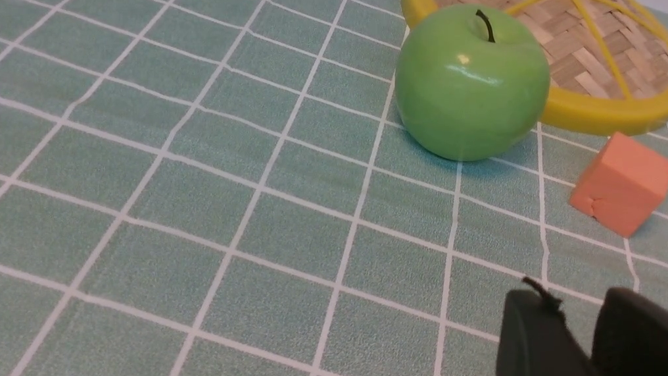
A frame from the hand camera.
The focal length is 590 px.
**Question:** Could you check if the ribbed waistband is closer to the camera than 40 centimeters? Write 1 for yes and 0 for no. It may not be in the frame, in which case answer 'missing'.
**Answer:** missing

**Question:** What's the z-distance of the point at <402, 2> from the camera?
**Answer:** Around 42.9 centimeters.

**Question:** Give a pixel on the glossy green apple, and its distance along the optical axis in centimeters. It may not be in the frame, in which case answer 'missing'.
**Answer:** <470, 82>, 28.3 centimeters

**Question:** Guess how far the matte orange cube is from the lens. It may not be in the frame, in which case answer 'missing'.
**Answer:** Looks like 30.4 centimeters.

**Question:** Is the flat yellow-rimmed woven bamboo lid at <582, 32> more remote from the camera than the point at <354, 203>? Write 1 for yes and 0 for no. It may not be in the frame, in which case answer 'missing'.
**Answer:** 1

